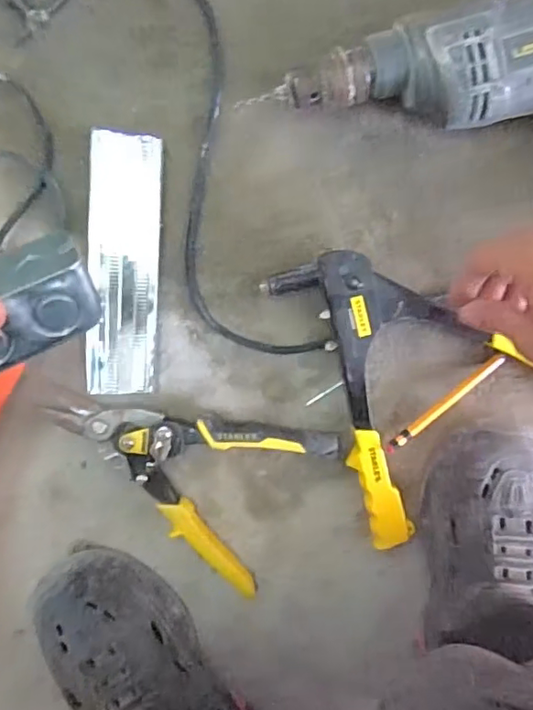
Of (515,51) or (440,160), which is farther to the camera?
(440,160)

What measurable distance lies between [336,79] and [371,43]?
4.0 cm

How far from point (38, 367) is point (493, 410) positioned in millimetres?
382

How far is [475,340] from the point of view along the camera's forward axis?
47.3cm

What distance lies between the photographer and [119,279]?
462 mm

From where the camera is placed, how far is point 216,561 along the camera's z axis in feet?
1.559

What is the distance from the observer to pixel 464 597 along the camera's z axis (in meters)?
0.448

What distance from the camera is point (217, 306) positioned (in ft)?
1.532

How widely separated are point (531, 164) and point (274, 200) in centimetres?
21.3

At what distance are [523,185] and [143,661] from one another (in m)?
0.496

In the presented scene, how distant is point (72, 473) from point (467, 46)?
1.465 feet

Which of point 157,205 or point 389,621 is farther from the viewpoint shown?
point 389,621

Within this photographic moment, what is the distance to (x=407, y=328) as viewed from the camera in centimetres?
47.3

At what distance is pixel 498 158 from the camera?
1.520ft

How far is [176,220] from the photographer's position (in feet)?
1.498

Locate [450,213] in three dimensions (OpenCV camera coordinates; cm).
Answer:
(15.2, -11.7, 46.9)

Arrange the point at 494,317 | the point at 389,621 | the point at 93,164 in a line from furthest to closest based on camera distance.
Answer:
the point at 389,621 → the point at 93,164 → the point at 494,317

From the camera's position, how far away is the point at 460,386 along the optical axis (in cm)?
46.6

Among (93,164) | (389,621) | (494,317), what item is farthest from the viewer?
(389,621)

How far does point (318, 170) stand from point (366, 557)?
0.333 m

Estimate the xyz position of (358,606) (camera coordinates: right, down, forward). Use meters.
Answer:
(0.083, 0.226, 0.509)

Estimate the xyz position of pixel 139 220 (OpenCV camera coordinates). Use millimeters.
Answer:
(-99, -105, 443)

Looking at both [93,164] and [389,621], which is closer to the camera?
[93,164]
